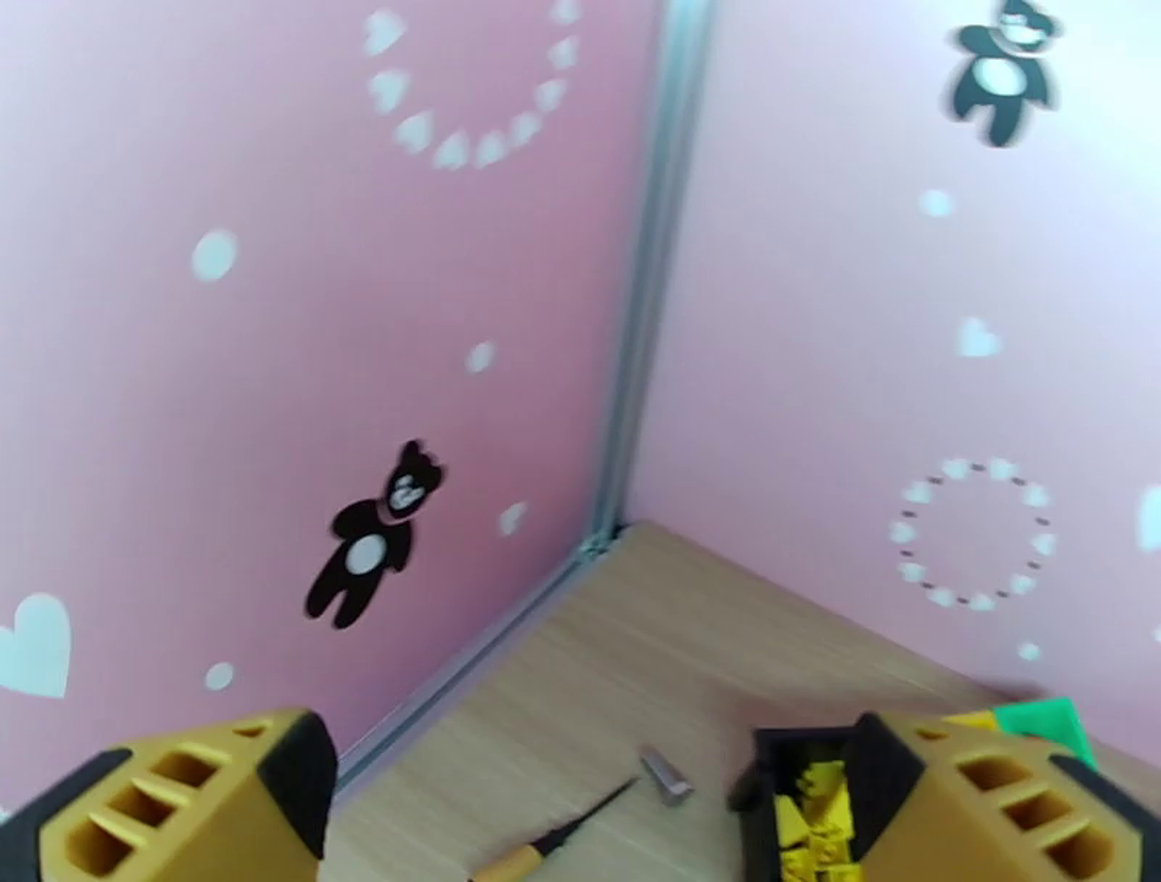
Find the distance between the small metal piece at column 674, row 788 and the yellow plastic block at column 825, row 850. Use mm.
134 millimetres
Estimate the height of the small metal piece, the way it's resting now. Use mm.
23 millimetres
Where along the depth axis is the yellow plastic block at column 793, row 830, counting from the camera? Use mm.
367 millimetres
